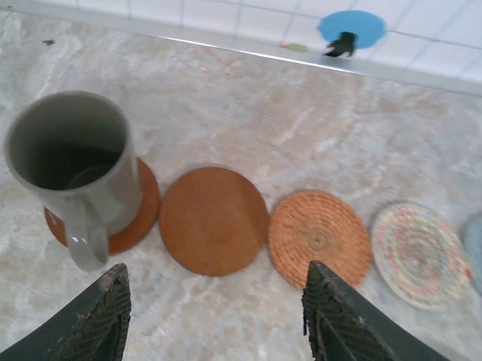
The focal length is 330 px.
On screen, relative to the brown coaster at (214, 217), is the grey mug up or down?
up
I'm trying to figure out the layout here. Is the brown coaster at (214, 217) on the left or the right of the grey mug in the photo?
right
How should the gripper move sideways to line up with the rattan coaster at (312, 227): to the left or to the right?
right
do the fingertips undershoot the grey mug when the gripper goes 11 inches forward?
No
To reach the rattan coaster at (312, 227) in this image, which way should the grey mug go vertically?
down
